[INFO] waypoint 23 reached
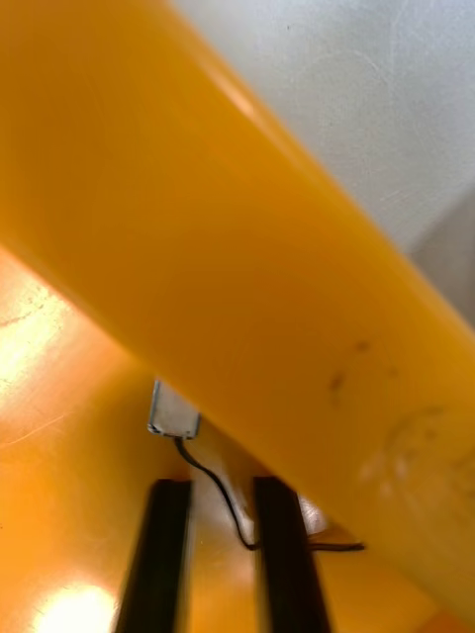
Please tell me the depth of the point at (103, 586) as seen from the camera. 11.1 cm
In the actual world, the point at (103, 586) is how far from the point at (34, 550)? 2.2 cm
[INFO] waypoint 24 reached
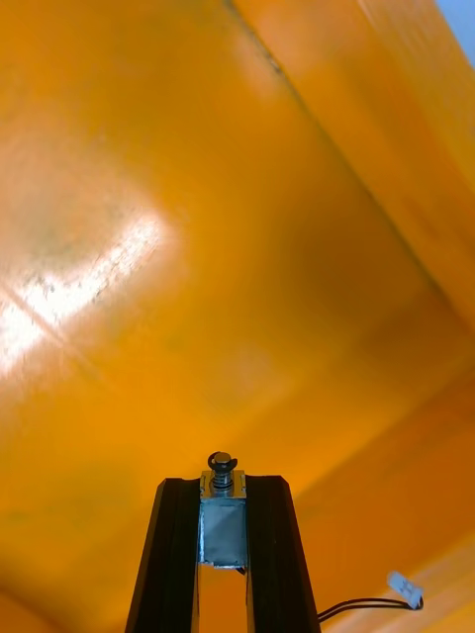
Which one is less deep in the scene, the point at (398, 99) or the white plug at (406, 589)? the point at (398, 99)
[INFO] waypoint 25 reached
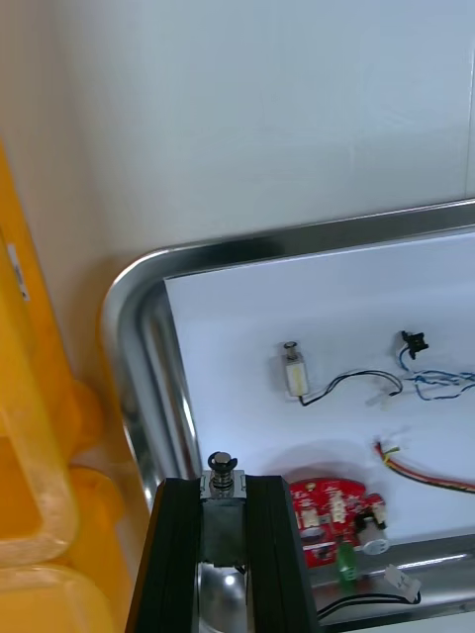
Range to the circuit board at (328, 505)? 22.9 cm
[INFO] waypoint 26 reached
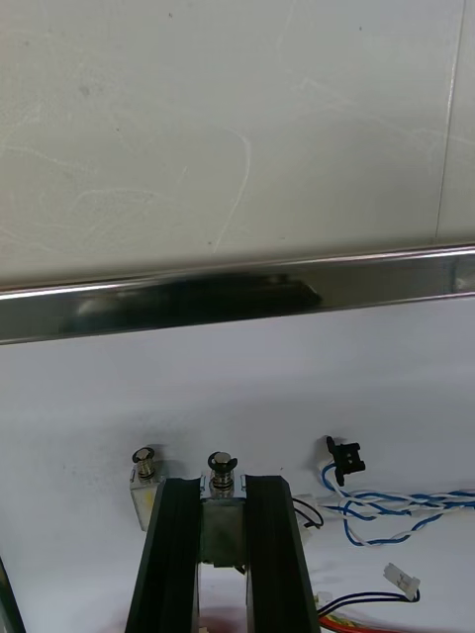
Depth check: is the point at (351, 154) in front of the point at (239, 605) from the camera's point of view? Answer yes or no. yes
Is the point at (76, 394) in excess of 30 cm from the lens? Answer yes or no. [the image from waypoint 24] no
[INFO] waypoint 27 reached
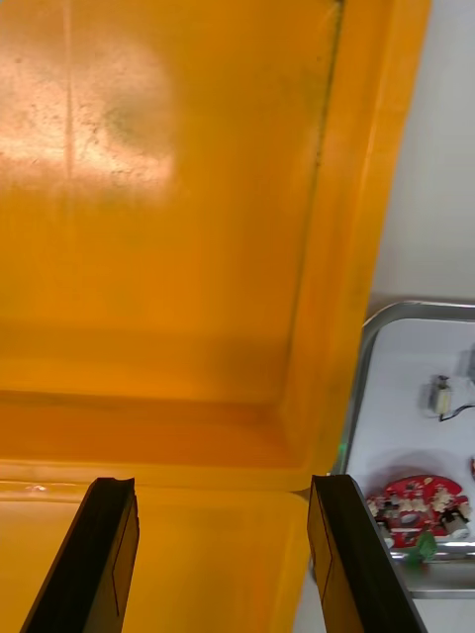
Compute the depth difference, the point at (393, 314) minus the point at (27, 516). -6.3 cm
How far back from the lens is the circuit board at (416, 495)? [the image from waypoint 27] 31.0 cm
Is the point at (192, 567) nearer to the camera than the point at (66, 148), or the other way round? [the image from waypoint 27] the point at (66, 148)
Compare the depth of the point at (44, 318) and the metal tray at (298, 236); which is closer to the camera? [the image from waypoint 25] the metal tray at (298, 236)
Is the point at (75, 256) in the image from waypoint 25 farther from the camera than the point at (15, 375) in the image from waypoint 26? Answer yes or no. yes
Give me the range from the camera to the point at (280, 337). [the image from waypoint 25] 20.5 cm
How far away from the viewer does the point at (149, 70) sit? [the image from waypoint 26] 9.3 cm
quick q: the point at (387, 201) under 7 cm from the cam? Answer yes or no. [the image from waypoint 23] no
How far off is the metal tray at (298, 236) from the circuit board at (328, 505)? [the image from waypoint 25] 16.6 cm
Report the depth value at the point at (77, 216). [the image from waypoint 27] 24.4 cm
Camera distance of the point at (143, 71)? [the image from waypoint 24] 15.5 cm
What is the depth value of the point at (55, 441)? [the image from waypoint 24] 20.3 cm
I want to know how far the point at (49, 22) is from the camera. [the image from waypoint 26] 8.9 cm
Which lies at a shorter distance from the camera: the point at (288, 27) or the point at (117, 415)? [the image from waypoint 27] the point at (288, 27)
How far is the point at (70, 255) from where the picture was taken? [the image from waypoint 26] 10.6 cm
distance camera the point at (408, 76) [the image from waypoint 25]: 16.9 cm
